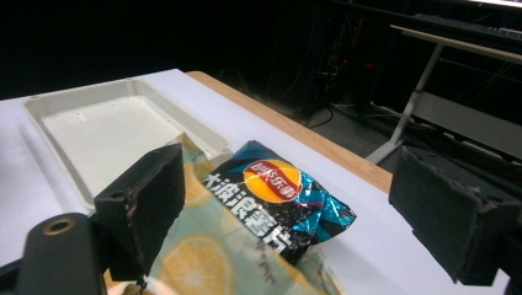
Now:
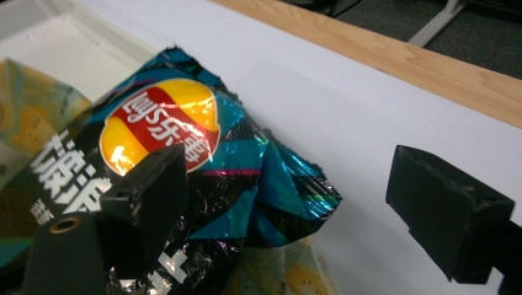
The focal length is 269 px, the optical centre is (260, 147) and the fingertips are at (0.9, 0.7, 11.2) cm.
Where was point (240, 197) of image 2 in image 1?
[312, 214]
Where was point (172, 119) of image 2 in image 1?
[279, 177]
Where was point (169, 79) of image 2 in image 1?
[270, 158]
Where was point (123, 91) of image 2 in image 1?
[243, 160]
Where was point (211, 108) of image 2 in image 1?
[297, 175]
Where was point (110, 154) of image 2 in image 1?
[253, 188]
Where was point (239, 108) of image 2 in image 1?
[310, 177]
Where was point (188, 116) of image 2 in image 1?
[287, 177]
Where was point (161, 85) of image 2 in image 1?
[269, 161]
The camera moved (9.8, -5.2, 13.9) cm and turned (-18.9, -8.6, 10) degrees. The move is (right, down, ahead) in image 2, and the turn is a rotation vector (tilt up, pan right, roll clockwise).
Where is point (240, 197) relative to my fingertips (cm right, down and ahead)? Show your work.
Same point in image 1: (312, 214)
Lens distortion: small
Without the rotation = (312, 214) rotated by (18.9, 8.6, -10) degrees = (357, 111)
Parallax in x = 357 − 240 = 117 px
Pixels from centre = 357 − 260 = 97 px
Depth = (focal length × move right − pixels from centre × move ahead) / parallax = (269 × 9.8 − 97 × 13.9) / 117 = (2636.2 − 1348.3) / 117 = 1287.9 / 117 = 11.0 cm
Right of the camera = (x − centre x) × depth / focal length = (240 − 260) × 11.0 / 269 = -0.8 cm
Down from the camera = (y − centre y) × depth / focal length = (197 − 147) × 11.0 / 269 = 2.0 cm
From the fingertips = (right, down, depth) − fingertips = (-0.8, 2.0, 11.0) − (0.9, 0.7, 11.2) = (-1.7, 1.3, -0.2) cm
If I closed now, would that point be between the fingertips? maybe
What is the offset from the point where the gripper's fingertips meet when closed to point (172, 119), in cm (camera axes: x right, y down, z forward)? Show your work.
Same point in image 1: (279, 177)
Lens distortion: small
Without the rotation = (279, 177) rotated by (18.9, 8.6, -10) degrees = (318, 79)
Parallax in x = 318 − 172 = 146 px
Pixels from centre = 318 − 260 = 58 px
Depth = (focal length × move right − pixels from centre × move ahead) / parallax = (269 × 9.8 − 58 × 13.9) / 146 = (2636.2 − 806.2) / 146 = 1830 / 146 = 12.5 cm
Right of the camera = (x − centre x) × depth / focal length = (172 − 260) × 12.5 / 269 = -4.1 cm
Down from the camera = (y − centre y) × depth / focal length = (119 − 147) × 12.5 / 269 = -1.3 cm
From the fingertips = (right, down, depth) − fingertips = (-4.1, -1.3, 12.5) − (0.9, 0.7, 11.2) = (-5.0, -2.0, 1.3) cm
If I closed now, would that point be between the fingertips? no
